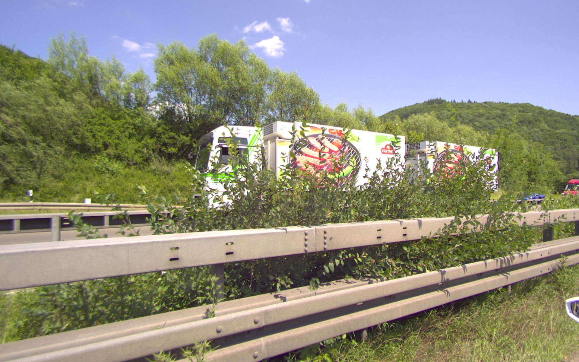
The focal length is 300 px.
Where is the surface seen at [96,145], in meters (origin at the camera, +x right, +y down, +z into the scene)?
(-14.24, -2.60, 21.60)

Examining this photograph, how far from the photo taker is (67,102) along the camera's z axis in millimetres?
20330

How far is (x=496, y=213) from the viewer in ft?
11.1

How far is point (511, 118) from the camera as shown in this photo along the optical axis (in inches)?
129

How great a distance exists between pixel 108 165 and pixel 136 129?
16.3 ft

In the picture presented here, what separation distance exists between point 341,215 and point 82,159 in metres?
22.8

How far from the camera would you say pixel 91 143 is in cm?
2141

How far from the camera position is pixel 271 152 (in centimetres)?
1147

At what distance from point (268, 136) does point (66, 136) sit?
17.4 metres

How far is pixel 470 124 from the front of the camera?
4796 cm

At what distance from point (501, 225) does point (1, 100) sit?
79.3 ft

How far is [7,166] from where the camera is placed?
658 inches

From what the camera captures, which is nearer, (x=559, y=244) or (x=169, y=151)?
(x=559, y=244)

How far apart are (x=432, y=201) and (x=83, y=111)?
2584cm

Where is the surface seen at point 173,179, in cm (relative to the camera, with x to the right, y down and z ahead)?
(-873, -30, 2193)

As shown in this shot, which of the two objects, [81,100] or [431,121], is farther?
[431,121]

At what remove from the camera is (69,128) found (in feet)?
68.9

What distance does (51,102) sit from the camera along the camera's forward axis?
18964 mm

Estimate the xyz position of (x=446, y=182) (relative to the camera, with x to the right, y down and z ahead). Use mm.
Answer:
(1972, -11, 3780)

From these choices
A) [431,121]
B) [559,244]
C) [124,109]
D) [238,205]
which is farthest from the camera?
[431,121]

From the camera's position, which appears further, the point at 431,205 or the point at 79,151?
the point at 79,151

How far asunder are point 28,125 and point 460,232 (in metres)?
24.3

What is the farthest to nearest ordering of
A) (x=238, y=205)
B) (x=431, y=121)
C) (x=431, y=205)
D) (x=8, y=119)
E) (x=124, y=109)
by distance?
(x=431, y=121) → (x=124, y=109) → (x=8, y=119) → (x=431, y=205) → (x=238, y=205)
